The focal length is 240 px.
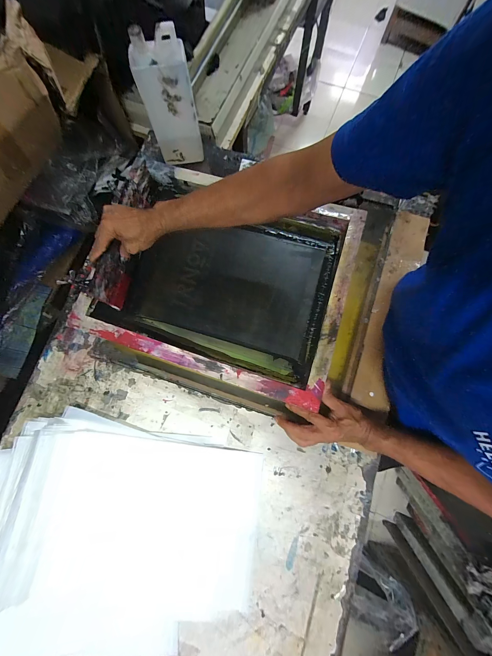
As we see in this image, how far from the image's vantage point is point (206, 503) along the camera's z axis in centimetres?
45.3

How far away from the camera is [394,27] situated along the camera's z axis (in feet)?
4.97

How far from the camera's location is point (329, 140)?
30.0 cm

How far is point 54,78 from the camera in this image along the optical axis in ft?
1.17

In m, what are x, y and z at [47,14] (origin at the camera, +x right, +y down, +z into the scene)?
(-0.395, -0.621, 0.472)

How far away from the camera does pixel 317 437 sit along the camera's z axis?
420 millimetres

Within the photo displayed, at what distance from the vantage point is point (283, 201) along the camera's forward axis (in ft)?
1.16

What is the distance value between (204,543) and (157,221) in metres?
0.57

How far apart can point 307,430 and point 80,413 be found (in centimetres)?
43.0

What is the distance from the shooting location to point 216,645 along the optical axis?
0.41 meters

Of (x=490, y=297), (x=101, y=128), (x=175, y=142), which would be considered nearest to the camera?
(x=490, y=297)

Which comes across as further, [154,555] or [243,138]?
[243,138]

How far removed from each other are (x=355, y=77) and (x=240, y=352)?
2676mm

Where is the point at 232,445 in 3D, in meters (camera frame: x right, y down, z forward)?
(-0.029, 0.230, 0.470)

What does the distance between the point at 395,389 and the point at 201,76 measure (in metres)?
0.85

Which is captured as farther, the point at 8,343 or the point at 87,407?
the point at 8,343

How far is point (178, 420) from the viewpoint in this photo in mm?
477

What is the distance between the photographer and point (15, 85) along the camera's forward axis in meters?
0.31

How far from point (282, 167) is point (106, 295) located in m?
0.36

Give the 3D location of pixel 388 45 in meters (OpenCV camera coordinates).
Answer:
(0.931, -1.861, 1.609)

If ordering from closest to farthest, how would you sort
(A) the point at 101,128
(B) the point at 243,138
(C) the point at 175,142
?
(C) the point at 175,142 → (A) the point at 101,128 → (B) the point at 243,138

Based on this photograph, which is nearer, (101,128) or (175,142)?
(175,142)

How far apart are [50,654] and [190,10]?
1.26m
